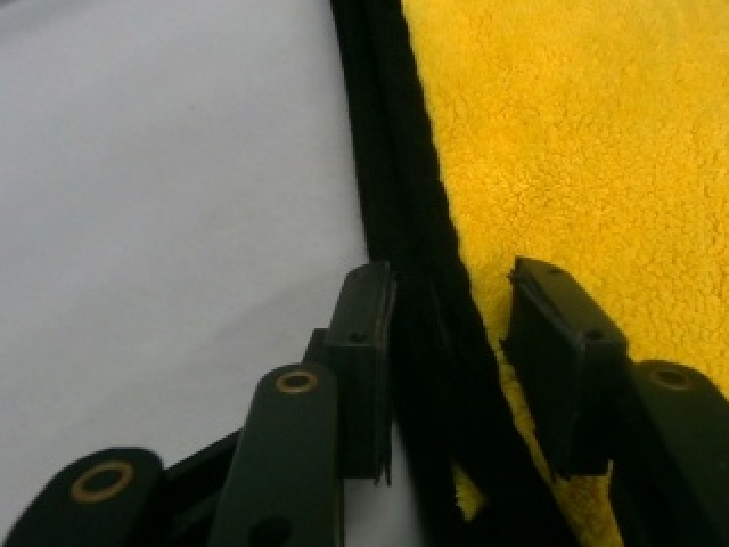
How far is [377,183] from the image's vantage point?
11.5cm

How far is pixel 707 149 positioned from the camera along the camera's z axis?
0.406 feet

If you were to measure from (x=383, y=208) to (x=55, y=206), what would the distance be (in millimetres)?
79

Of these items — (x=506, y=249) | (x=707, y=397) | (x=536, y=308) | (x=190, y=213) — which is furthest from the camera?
(x=190, y=213)

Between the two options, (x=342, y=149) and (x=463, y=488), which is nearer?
(x=463, y=488)

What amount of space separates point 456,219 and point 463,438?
46 mm

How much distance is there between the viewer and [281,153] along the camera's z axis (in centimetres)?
13.4

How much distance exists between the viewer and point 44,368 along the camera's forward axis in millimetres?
108

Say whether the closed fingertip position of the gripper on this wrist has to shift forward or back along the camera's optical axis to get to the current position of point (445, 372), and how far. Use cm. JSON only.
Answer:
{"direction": "back", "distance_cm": 2.2}

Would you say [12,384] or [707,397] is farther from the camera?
[12,384]

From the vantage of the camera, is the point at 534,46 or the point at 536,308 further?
the point at 534,46

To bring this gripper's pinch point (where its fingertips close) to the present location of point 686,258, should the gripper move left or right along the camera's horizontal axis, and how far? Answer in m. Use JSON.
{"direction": "right", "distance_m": 0.053}

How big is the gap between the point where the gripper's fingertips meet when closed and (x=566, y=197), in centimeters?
3.9

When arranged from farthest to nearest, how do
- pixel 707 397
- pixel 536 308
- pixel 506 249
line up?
pixel 506 249 > pixel 536 308 > pixel 707 397

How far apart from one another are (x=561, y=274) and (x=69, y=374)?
10.2 centimetres

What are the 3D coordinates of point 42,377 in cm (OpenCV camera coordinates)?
(-6.6, 2.1, 10.7)

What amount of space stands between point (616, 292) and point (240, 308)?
83mm

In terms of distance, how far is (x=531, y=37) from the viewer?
0.477 ft

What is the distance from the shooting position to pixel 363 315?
79 mm

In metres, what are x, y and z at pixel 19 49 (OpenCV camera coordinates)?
(-0.094, -0.062, 0.143)

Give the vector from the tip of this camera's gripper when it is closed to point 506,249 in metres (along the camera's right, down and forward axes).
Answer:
(0.012, -0.013, -0.008)

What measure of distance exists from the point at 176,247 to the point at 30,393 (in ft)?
0.136

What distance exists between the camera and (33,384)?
4.19 inches

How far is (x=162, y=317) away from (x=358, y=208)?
0.171ft

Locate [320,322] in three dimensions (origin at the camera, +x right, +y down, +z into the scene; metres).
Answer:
(-0.010, 0.011, 0.115)

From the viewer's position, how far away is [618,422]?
0.068m

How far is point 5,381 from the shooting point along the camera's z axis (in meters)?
0.106
